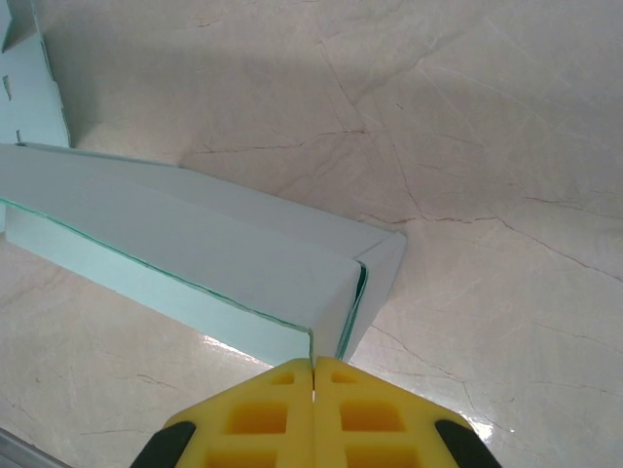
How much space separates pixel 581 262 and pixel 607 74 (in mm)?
87

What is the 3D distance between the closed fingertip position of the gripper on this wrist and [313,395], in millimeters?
21

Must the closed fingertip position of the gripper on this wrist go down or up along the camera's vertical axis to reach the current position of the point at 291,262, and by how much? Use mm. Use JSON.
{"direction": "up", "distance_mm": 27}

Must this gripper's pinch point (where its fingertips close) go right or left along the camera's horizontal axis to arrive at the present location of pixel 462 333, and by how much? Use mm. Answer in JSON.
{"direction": "right", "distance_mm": 79}

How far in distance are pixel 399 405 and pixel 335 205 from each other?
0.516 feet

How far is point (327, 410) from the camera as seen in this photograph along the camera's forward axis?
0.066 meters

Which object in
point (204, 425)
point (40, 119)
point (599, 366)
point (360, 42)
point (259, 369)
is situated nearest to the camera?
point (204, 425)

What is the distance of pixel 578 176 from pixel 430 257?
0.077 meters

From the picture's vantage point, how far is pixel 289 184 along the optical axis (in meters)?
0.226

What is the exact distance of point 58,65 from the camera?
28.4 cm

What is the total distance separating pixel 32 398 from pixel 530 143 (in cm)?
39.1

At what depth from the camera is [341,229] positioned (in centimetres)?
19.5

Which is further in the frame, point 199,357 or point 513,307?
point 199,357

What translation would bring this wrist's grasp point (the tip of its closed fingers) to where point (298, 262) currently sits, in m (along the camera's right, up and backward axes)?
(-0.004, 0.027, -0.017)

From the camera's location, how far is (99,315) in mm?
278

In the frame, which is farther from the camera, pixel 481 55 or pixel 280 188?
pixel 280 188

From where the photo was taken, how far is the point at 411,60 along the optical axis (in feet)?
0.659

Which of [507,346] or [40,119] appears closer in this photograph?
[507,346]

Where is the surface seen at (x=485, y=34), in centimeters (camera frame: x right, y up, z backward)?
(8.9, 10.0, -18.9)

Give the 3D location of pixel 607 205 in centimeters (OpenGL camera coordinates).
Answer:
(13.9, 1.4, -17.5)

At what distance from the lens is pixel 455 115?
0.195 meters

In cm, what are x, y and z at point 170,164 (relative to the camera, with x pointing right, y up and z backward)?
(-9.0, 4.7, -25.3)

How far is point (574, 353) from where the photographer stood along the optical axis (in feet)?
0.592

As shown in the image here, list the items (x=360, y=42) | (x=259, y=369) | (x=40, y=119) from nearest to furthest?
(x=360, y=42) < (x=259, y=369) < (x=40, y=119)

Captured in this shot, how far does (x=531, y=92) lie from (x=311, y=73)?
0.115 metres

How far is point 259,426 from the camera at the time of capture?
2.84 inches

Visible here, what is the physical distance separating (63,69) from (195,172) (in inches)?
5.56
